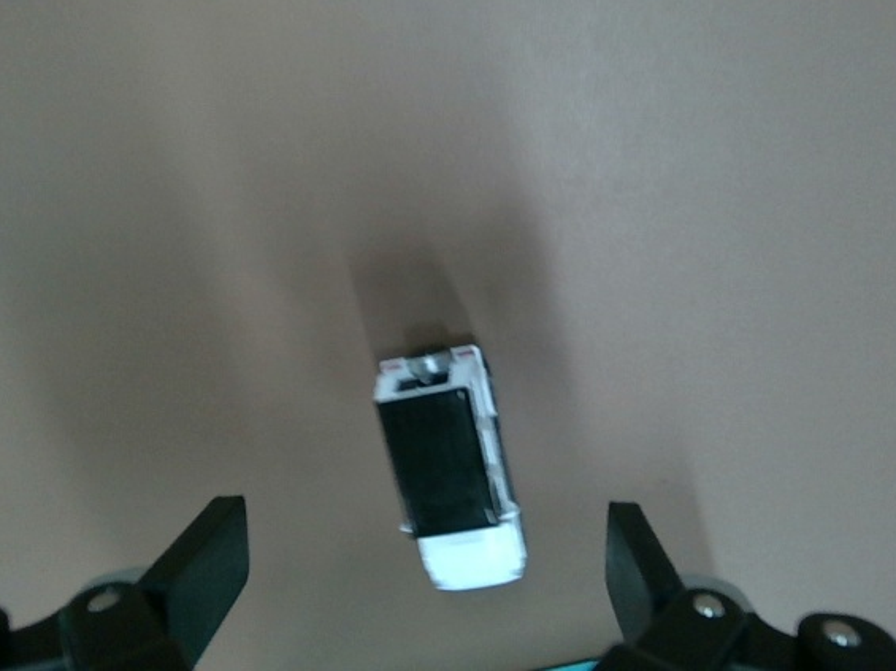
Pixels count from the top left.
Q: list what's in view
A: toy vehicle, two gripper fingers, plain pale surface, bit of something cyan at the bottom edge
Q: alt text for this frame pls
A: A small white toy vehicle with a black roof sits on a plain surface in front of an open black gripper.
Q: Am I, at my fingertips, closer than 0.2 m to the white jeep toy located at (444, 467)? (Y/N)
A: Y
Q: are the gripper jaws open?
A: yes, they're apart
